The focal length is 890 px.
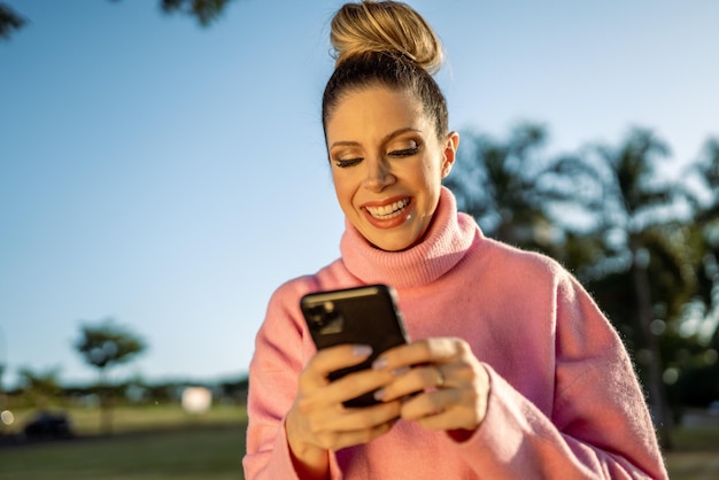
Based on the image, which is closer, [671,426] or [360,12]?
[360,12]

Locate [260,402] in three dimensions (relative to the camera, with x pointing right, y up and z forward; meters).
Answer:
(-0.22, -0.36, 1.99)

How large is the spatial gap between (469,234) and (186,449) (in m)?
31.1

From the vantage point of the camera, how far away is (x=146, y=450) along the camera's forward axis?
32062 millimetres

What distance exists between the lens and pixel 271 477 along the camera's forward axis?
1690mm

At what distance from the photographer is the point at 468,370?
55.1 inches

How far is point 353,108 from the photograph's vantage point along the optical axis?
6.22 ft

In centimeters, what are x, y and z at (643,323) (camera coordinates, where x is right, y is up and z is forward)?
(940, -275, 2953)

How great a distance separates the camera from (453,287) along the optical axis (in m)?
2.01

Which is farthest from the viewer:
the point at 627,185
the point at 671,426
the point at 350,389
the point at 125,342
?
the point at 125,342

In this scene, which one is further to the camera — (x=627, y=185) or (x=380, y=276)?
(x=627, y=185)

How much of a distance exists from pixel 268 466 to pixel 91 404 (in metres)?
61.6

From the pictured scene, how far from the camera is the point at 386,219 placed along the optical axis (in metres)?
1.92

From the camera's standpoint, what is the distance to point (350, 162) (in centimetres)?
191

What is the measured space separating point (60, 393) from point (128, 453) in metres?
26.5

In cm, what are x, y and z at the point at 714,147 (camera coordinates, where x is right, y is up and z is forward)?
(1183, 308, 2973)

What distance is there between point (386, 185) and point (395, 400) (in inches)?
23.3

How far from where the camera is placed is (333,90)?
1.98m

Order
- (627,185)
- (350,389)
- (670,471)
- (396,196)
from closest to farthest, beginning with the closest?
(350,389)
(396,196)
(670,471)
(627,185)

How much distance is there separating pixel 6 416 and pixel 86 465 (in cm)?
2084

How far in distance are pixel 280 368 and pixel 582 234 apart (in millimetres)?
27482

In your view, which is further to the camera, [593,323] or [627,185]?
[627,185]

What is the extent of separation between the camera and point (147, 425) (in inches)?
2010
